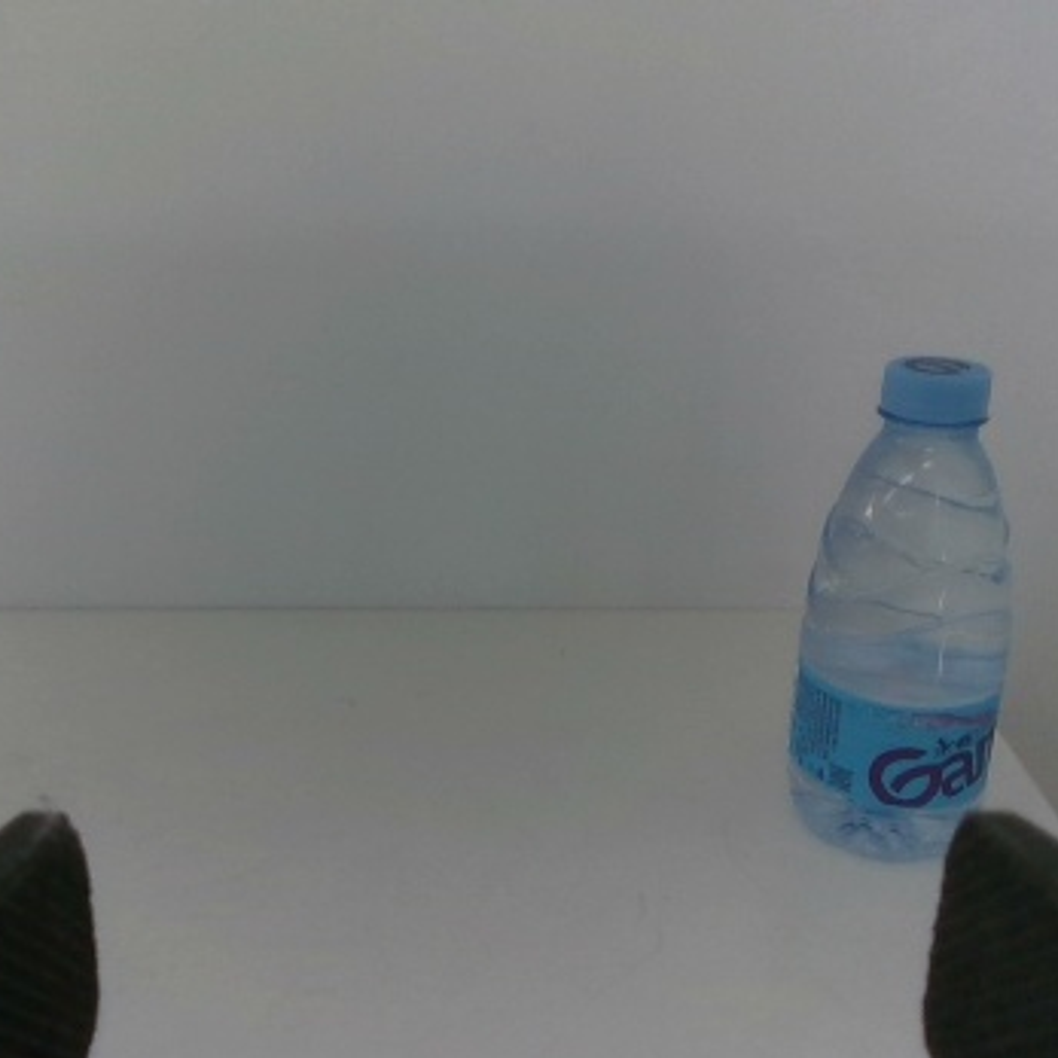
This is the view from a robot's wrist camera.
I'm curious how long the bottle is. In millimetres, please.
165
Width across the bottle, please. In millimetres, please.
64
